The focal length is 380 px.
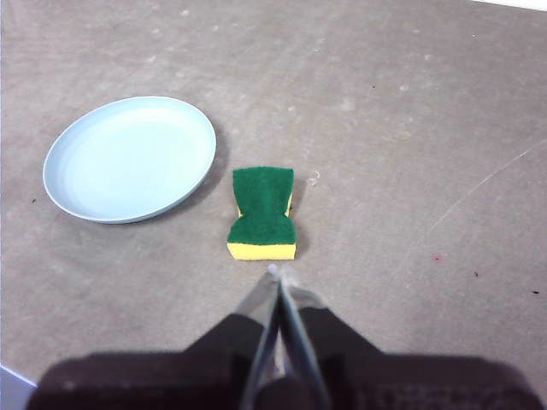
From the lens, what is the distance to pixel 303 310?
0.322 ft

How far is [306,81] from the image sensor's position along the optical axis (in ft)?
1.839

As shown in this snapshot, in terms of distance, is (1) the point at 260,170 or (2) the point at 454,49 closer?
(1) the point at 260,170

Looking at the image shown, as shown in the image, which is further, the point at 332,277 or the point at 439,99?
the point at 439,99

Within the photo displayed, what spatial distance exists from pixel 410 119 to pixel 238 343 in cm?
48.1

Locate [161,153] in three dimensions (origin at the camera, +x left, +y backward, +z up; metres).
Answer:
(0.146, -0.477, 0.063)

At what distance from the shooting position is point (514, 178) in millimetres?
442

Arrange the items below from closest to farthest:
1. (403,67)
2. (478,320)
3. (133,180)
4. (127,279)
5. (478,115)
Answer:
(478,320) < (127,279) < (133,180) < (478,115) < (403,67)

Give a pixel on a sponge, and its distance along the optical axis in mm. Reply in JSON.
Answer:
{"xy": [262, 213], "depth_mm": 387}

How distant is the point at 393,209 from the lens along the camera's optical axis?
1.395 feet

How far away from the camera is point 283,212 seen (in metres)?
0.397

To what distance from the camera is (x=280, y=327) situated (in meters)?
0.119

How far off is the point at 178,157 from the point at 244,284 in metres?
0.186

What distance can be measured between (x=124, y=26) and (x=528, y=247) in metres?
0.684

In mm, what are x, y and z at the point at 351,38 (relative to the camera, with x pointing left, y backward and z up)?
(-114, -620, 265)

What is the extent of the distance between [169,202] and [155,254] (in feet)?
0.188

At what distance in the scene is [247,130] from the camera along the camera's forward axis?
50.8 cm

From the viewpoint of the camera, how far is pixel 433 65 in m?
0.570
